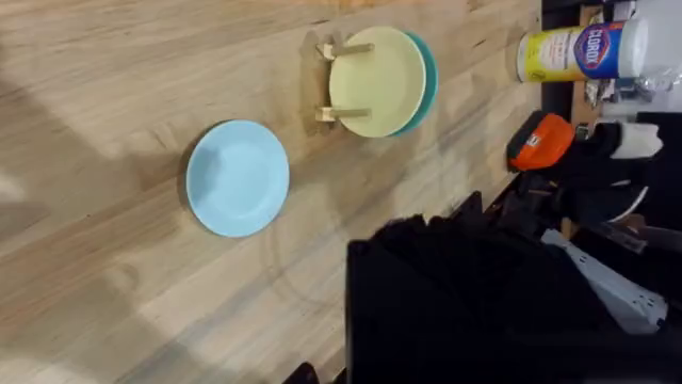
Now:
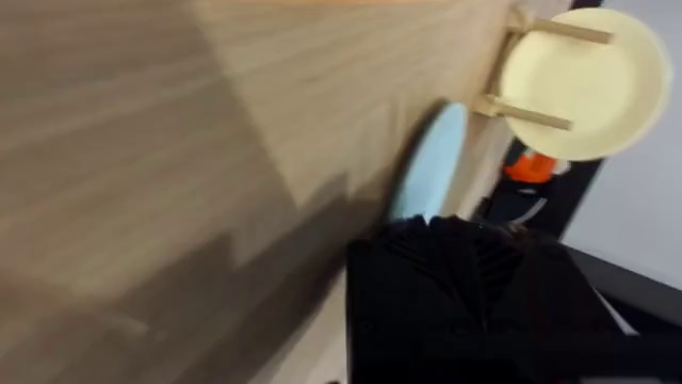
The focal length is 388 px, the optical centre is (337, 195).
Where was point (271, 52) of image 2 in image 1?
[23, 128]
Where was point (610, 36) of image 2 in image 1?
[370, 45]
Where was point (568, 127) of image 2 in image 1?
[368, 113]
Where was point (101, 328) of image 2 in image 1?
out of view
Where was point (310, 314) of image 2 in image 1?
[134, 244]
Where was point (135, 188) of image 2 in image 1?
out of view
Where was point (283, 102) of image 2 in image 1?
[41, 142]
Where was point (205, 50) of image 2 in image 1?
out of view
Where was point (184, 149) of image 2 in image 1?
out of view
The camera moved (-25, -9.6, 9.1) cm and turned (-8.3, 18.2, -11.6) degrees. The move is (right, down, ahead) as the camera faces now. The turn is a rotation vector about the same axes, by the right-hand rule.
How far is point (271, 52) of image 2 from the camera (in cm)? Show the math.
Same point in image 1: (23, 128)
Lens distortion: small
Without the rotation = (23, 128) rotated by (8.3, -18.2, 11.6) degrees = (-257, -88)
Parallax in x = -257 - 271 = -528 px
Pixels from centre = -257 - 337 = -594 px
Depth = (focal length * move right - pixels from centre * move ahead) / parallax = (388 * (-25) - (-594) * 9.1) / (-528) = (-9700 - (-5405.4)) / (-528) = -4294.6 / (-528) = 8.1 cm
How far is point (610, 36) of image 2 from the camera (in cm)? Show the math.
Same point in image 1: (370, 45)
Lens distortion: small
Without the rotation = (370, 45) rotated by (8.3, -18.2, 11.6) degrees = (282, -28)
Parallax in x = 282 - 610 = -328 px
Pixels from centre = 282 - 337 = -55 px
Depth = (focal length * move right - pixels from centre * move ahead) / parallax = (388 * (-25) - (-55) * 9.1) / (-328) = (-9700 - (-500.5)) / (-328) = -9199.5 / (-328) = 28.0 cm
